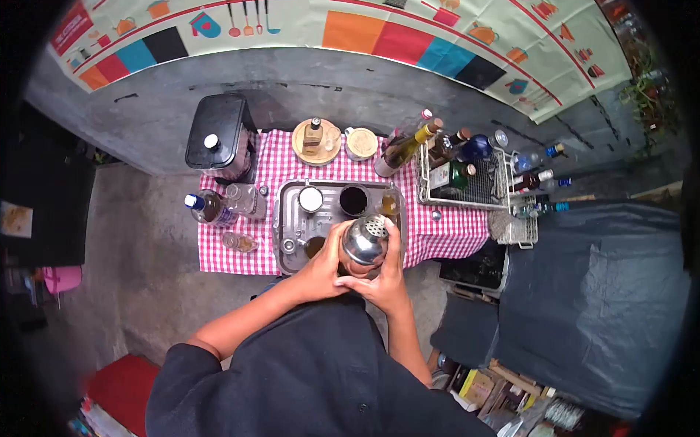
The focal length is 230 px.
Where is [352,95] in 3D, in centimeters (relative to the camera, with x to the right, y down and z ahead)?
(0.5, -34.0, 56.1)

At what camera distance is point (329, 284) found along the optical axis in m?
0.333

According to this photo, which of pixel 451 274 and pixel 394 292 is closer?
pixel 394 292

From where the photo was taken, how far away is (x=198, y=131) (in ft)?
1.405

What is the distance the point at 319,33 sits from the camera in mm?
341

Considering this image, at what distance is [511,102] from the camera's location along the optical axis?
0.470m

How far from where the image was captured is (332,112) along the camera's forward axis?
65.6 centimetres

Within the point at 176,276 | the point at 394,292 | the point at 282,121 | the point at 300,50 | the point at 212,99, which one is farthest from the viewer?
the point at 176,276

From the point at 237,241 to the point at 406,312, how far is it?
16.52 inches

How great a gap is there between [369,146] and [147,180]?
5.826ft

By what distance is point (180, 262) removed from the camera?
1.201m

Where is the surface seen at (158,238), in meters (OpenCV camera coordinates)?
(-1.353, 0.138, 1.173)

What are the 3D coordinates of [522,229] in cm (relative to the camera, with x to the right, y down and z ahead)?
(83.4, 5.5, 86.5)

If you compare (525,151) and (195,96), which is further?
(525,151)

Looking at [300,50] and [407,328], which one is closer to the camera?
[407,328]

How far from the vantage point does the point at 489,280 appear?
40.83 inches

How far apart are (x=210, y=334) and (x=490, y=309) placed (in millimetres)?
1382

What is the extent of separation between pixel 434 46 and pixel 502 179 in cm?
66.4

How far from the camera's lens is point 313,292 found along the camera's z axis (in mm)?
331

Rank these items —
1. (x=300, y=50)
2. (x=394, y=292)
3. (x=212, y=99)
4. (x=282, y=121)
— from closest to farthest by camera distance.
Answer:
(x=394, y=292) < (x=300, y=50) < (x=212, y=99) < (x=282, y=121)

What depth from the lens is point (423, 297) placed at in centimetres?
151.5

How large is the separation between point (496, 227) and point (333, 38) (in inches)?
33.01

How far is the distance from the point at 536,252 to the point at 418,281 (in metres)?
0.870
